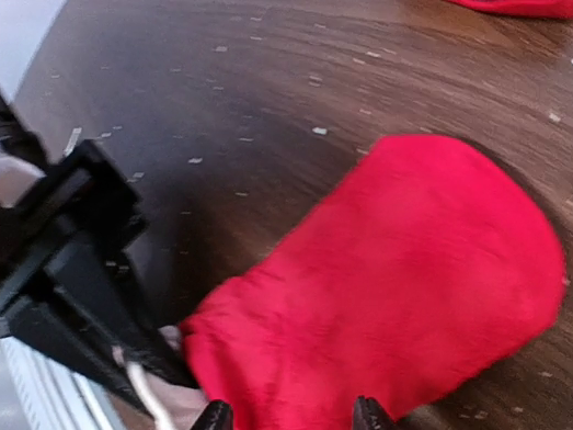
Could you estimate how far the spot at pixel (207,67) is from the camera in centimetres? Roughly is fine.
20
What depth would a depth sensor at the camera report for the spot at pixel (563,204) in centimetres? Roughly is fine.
10
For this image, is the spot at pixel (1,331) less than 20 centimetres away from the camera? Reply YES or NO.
YES
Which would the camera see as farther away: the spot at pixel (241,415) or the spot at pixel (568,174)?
spot at pixel (241,415)
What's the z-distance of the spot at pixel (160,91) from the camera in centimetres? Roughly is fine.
22
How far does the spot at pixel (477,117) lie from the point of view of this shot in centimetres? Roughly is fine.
12
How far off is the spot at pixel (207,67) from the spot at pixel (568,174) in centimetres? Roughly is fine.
19
